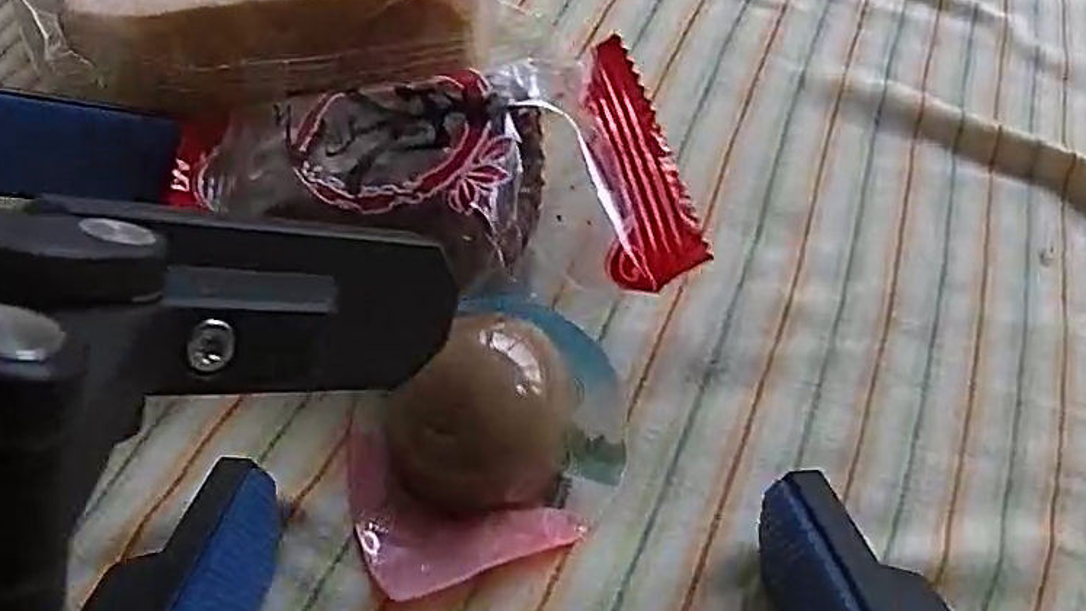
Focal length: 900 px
Hey, how wide's the small round brown sweet seen at (476, 431) in m? Format: JSON

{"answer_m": 0.025}

